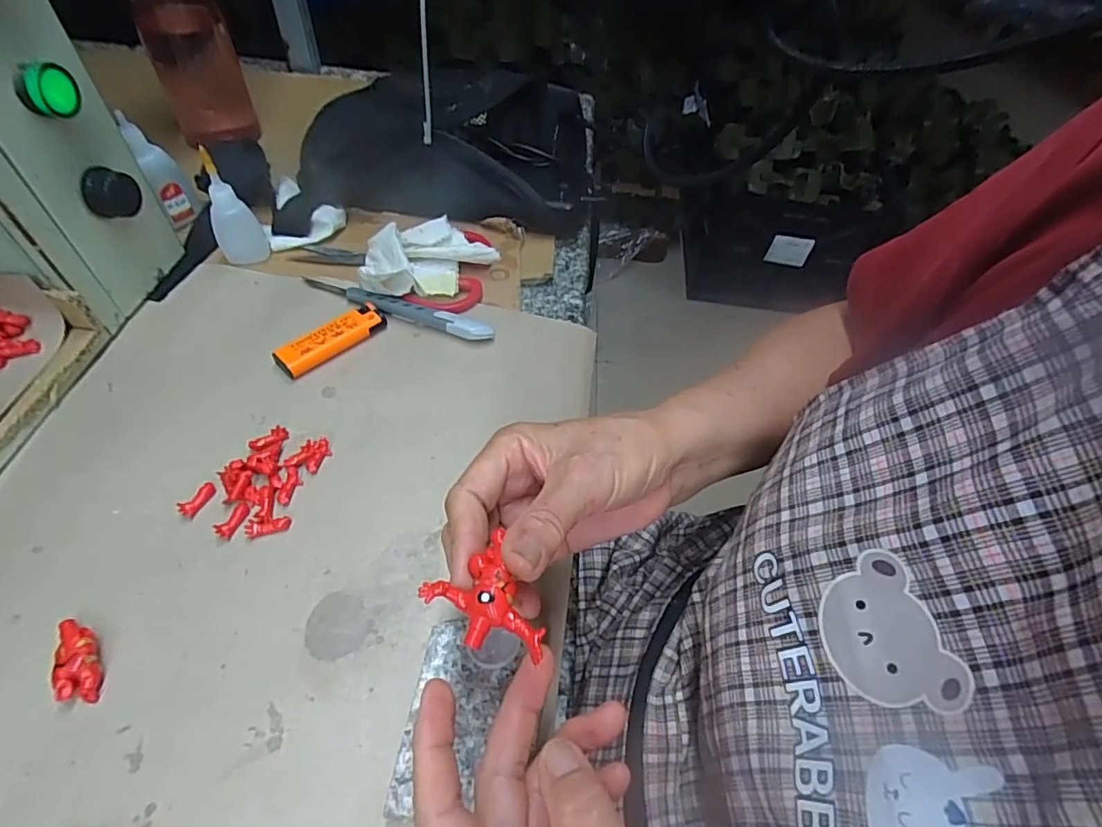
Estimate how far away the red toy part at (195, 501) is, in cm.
32.4
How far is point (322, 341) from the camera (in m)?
0.38
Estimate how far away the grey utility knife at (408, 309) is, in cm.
41.7
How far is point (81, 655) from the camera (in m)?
0.26
